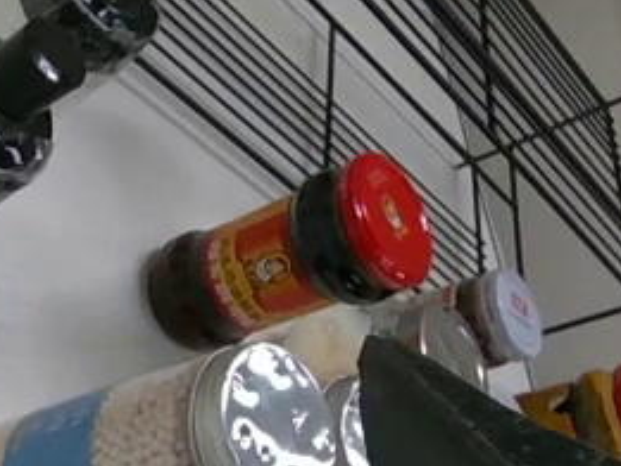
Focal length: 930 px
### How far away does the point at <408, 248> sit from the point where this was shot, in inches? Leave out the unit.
17.2

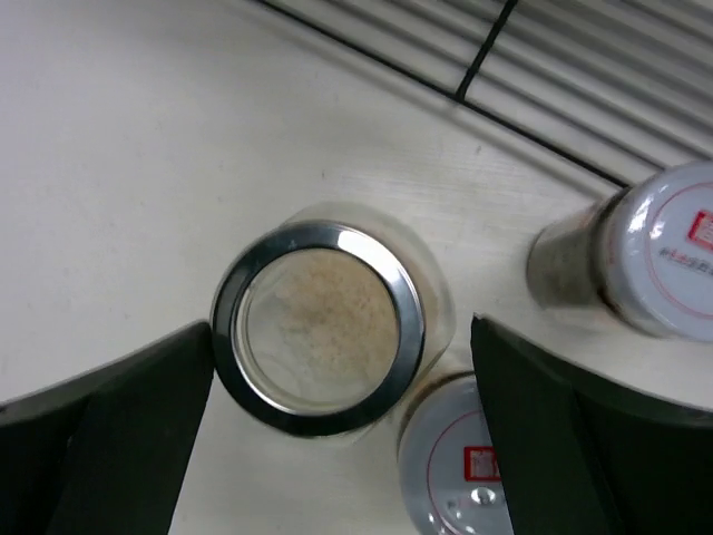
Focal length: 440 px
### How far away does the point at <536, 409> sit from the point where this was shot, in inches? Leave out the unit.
3.7

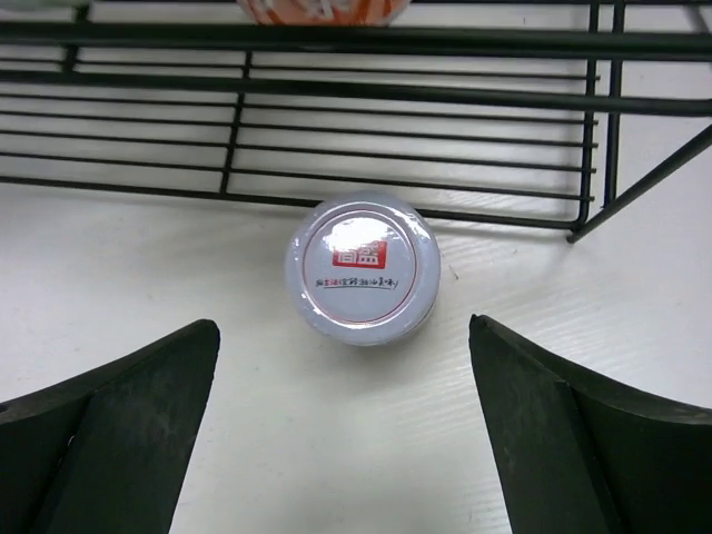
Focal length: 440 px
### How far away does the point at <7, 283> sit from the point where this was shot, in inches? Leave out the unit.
11.8

